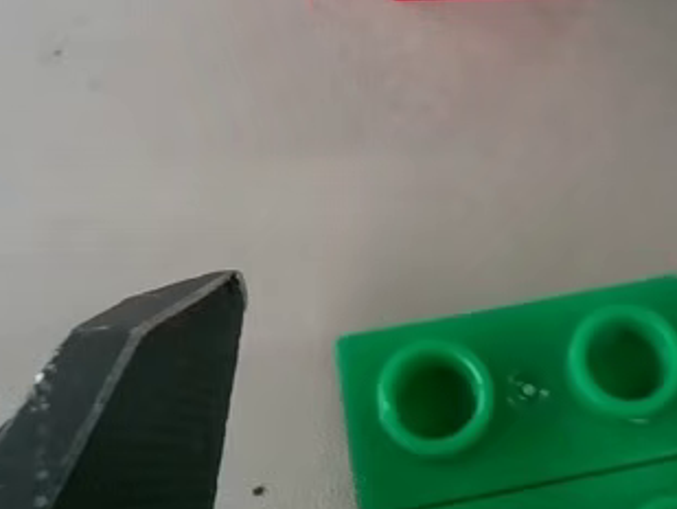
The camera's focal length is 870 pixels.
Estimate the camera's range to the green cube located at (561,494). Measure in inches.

3.3 inches.

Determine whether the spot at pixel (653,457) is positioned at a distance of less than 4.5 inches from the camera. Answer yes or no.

Yes.

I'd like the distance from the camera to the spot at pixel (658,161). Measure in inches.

4.4 inches.

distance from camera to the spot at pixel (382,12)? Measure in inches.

5.2 inches.

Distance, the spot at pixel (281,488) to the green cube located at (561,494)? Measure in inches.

1.3 inches.

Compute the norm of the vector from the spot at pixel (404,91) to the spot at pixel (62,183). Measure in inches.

2.0 inches.

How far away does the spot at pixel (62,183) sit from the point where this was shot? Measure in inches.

5.0 inches.

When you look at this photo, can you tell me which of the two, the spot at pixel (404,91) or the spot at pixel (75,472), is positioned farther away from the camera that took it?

The spot at pixel (404,91).

